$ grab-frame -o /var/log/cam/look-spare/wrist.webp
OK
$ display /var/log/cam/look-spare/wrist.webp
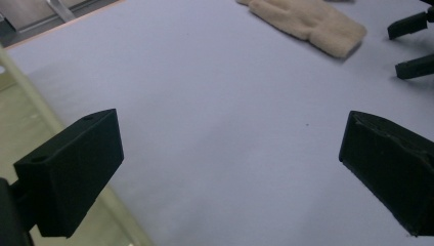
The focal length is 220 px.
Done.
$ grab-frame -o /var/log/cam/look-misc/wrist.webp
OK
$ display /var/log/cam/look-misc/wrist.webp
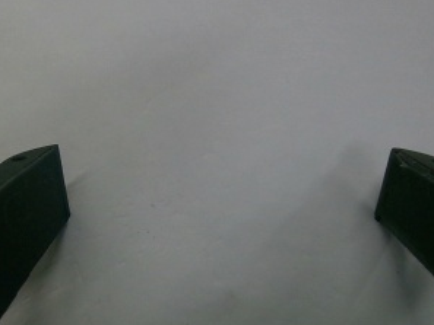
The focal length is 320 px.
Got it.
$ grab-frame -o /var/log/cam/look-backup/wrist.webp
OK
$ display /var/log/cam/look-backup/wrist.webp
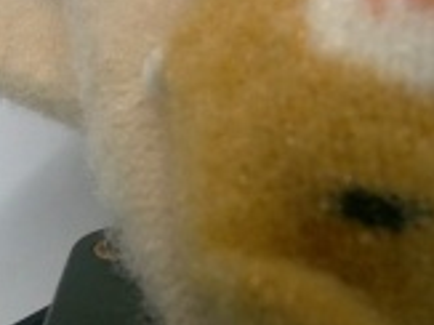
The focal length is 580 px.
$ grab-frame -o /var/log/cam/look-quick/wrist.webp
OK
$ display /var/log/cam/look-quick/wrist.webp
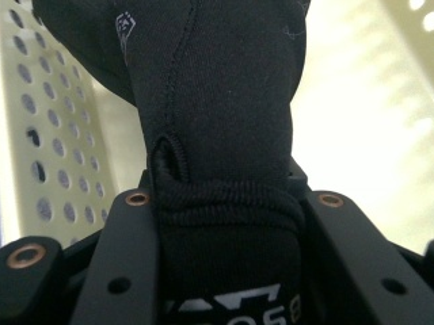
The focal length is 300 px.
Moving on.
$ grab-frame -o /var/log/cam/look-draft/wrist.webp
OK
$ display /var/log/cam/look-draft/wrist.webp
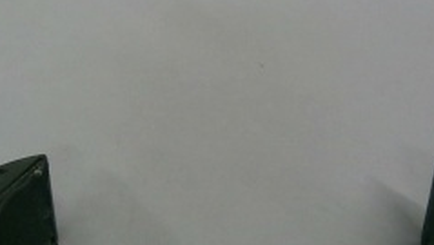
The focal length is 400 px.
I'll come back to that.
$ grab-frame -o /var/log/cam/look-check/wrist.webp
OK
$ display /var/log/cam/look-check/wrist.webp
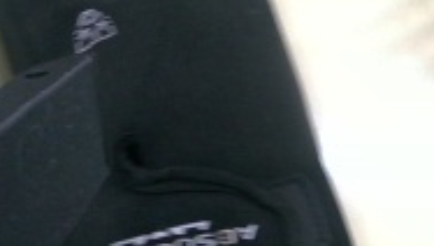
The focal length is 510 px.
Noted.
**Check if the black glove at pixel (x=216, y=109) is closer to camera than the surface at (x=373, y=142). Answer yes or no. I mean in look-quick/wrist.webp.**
yes

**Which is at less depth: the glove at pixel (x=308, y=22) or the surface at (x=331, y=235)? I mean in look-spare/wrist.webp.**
The surface at (x=331, y=235) is nearer.

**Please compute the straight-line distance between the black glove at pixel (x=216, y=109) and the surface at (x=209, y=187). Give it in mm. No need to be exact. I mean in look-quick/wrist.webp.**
Roughly 18 millimetres in a straight line.

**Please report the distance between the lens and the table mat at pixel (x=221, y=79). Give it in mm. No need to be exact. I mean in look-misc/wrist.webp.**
Around 119 millimetres.

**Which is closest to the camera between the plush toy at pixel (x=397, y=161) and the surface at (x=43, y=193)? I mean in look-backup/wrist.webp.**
That would be the plush toy at pixel (x=397, y=161).

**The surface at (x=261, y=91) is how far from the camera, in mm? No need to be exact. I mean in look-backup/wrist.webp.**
Approximately 59 millimetres.

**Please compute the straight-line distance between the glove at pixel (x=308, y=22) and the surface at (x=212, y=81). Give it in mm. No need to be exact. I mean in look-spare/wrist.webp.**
My estimate is 160 millimetres.

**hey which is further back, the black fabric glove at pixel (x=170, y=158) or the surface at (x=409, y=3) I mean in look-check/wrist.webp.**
The surface at (x=409, y=3) is the more distant one.

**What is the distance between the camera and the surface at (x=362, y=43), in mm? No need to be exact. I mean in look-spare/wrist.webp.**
The depth is 319 millimetres.

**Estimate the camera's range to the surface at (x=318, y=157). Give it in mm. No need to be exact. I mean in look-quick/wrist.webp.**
Roughly 161 millimetres.

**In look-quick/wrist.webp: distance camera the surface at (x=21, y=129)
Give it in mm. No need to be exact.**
It's 105 millimetres away.

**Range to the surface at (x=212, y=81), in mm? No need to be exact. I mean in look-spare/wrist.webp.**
It's 271 millimetres away.

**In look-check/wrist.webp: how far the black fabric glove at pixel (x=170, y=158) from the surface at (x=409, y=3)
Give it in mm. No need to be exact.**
Best guess: 123 millimetres.

